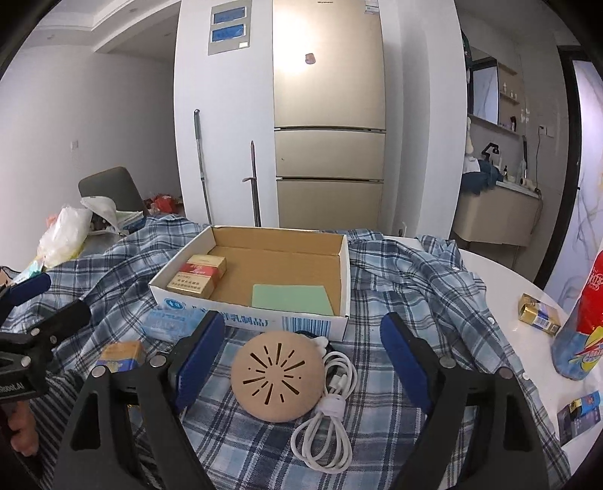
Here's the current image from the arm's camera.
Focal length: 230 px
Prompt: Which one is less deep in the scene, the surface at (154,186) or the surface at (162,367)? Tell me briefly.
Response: Going with the surface at (162,367).

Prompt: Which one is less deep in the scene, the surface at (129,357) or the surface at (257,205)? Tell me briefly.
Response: Going with the surface at (129,357).

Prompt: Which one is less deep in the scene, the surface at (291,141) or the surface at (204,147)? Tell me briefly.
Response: Going with the surface at (291,141).

